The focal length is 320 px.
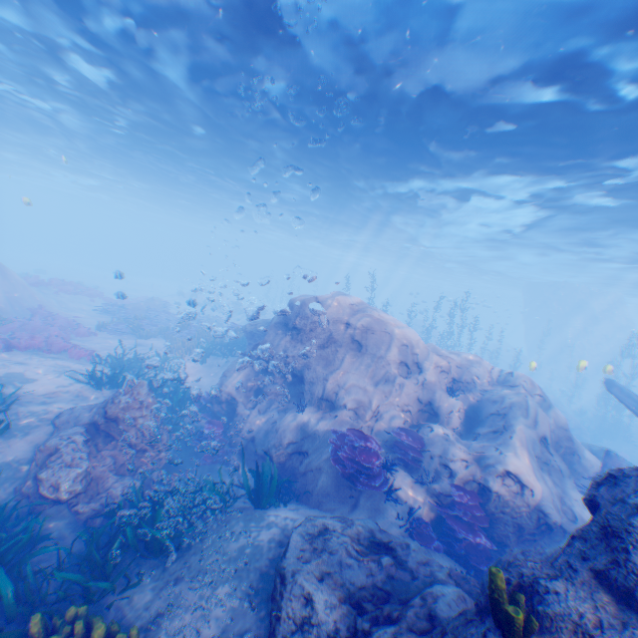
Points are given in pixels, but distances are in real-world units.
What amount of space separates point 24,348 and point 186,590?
543 inches

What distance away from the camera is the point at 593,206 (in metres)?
16.4

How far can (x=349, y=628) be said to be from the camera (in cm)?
410

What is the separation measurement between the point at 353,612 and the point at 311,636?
623 mm

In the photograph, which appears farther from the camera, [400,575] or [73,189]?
[73,189]

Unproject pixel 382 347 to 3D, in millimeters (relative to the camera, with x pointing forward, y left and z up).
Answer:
(11367, -2256, -1012)

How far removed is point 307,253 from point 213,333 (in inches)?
2033

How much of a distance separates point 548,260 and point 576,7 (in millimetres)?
28070

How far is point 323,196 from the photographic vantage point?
2498 centimetres

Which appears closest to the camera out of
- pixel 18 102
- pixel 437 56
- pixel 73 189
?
pixel 437 56

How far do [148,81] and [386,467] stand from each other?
1737cm

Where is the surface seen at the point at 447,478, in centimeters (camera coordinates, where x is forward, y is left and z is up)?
(812, -326, -405)

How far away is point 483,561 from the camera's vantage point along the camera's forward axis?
683 centimetres

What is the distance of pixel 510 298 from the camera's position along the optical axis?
74.2m

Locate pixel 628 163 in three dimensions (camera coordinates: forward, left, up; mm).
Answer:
(12070, -11712, 5865)

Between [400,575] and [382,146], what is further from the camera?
[382,146]

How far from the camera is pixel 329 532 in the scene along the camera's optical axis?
5.53m

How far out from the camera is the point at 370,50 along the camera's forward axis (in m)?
9.26

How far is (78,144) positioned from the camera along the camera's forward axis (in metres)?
25.0

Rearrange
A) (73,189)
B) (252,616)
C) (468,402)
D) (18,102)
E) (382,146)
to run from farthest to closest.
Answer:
(73,189) → (18,102) → (382,146) → (468,402) → (252,616)

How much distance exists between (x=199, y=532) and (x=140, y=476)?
2.98m

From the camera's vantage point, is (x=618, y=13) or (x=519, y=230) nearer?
(x=618, y=13)

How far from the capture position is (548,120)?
10594 millimetres
